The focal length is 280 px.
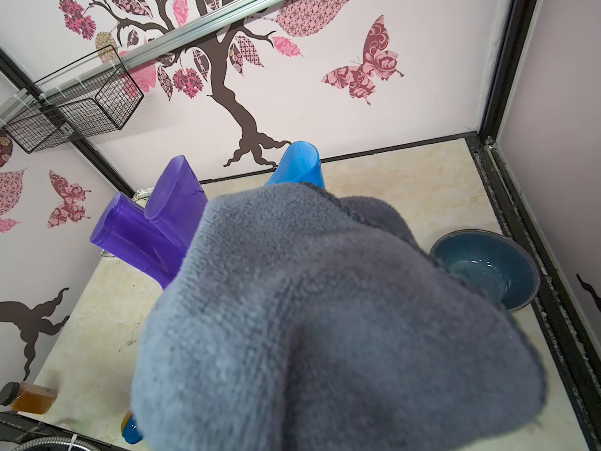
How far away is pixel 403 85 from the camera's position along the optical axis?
742 millimetres

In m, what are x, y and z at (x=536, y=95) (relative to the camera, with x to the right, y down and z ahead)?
(0.446, -0.233, 0.606)

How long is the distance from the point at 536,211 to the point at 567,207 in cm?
10.1

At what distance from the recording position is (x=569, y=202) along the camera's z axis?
543 millimetres

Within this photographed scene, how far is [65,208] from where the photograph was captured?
81.9cm

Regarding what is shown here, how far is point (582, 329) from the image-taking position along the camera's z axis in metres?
0.52

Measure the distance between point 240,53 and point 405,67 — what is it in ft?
1.33

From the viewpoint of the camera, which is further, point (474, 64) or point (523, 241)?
point (474, 64)

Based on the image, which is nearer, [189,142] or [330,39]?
[330,39]

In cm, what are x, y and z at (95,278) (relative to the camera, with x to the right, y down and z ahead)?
(-68.1, 16.5, 81.9)

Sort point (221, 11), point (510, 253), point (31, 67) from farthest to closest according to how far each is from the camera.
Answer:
point (31, 67) → point (221, 11) → point (510, 253)

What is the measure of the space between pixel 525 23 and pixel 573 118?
22.4 centimetres

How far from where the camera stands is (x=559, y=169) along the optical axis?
562 mm

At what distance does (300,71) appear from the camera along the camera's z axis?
0.71 m

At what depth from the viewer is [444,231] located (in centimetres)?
62.7

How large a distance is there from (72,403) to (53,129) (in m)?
0.73

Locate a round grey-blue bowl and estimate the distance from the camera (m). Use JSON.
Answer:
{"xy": [487, 267], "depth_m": 0.551}

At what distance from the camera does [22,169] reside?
0.70 metres
